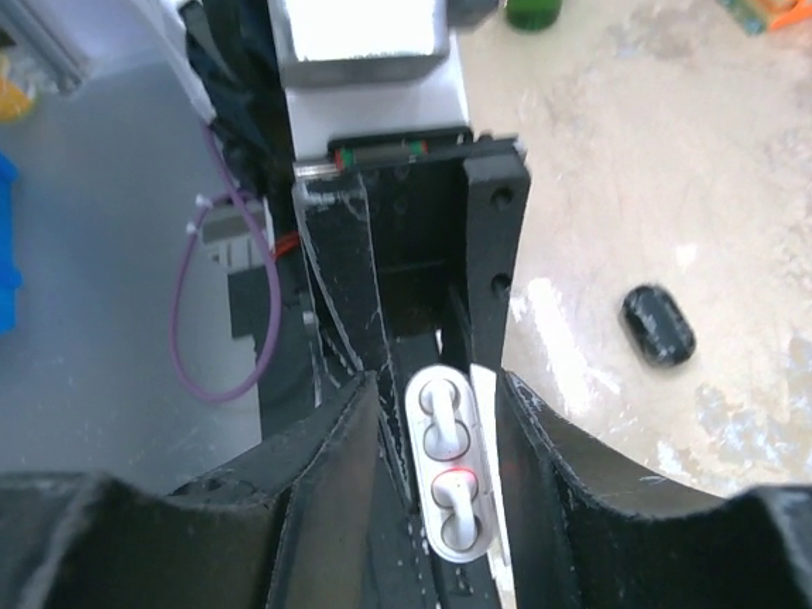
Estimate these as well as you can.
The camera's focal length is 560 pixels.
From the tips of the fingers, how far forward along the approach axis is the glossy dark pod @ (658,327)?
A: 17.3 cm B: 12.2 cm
A
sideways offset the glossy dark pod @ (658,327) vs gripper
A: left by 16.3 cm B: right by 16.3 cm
B
